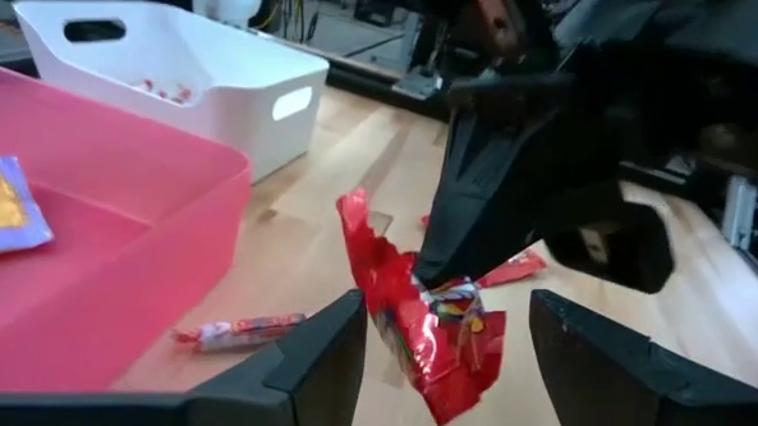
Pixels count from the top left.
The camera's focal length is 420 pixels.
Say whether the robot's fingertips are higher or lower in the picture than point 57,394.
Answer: In the picture, the robot's fingertips appear higher than point 57,394.
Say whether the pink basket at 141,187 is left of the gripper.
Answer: Yes.
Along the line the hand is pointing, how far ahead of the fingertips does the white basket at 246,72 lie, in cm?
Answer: 33 centimeters in the pointing direction.
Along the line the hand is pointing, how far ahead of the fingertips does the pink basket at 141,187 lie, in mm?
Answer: 146 millimeters.
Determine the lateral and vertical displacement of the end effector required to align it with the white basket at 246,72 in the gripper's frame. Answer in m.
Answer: Move the gripper 0.17 meters left and 0.07 meters up.
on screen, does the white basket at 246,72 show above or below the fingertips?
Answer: The white basket at 246,72 appears above the fingertips in the photo.
